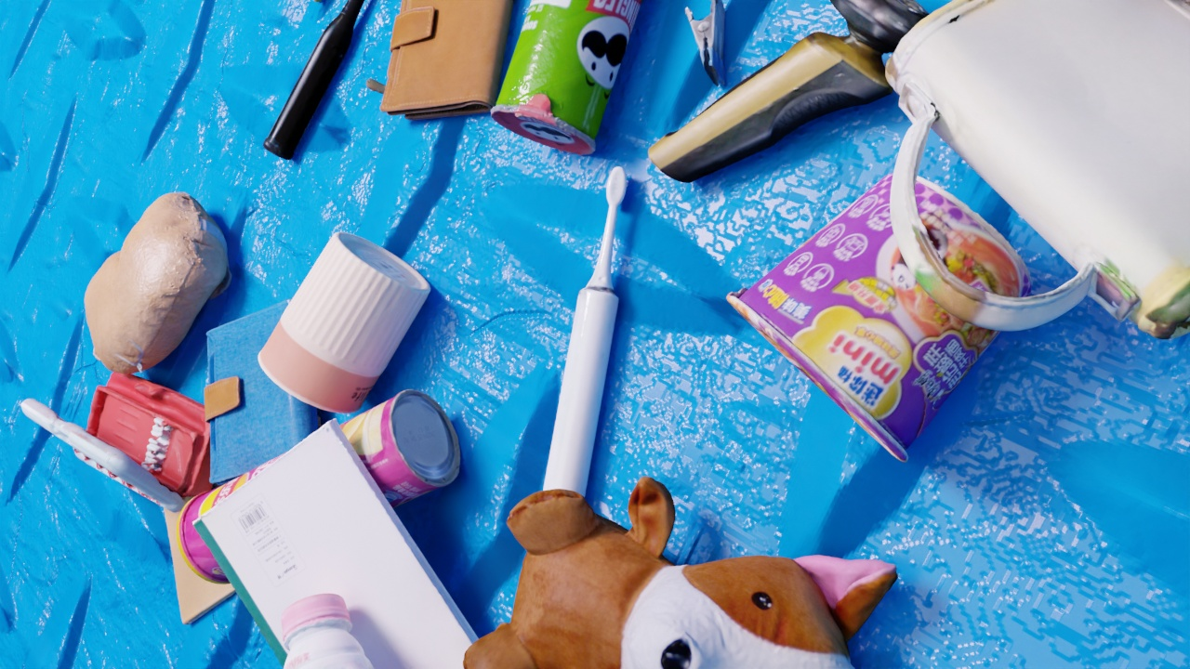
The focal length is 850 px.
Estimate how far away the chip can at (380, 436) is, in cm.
60.1
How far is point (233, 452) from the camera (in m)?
0.70
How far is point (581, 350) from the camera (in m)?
0.52
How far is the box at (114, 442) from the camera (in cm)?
73.3
